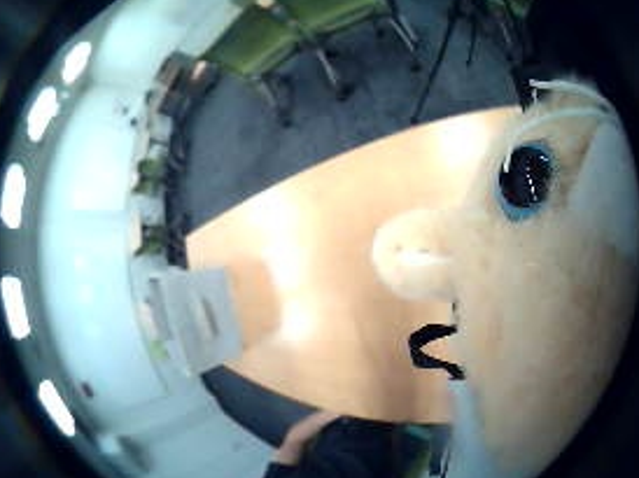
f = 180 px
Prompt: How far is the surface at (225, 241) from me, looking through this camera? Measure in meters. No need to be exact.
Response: ~0.40 m

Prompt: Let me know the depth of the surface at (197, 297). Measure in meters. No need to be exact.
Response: ~0.32 m

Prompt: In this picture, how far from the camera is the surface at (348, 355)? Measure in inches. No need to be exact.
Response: ~11 in

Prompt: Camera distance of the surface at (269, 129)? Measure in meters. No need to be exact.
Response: ~1.23 m

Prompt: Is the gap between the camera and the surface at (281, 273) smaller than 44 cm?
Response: yes

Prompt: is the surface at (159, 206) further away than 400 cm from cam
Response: no

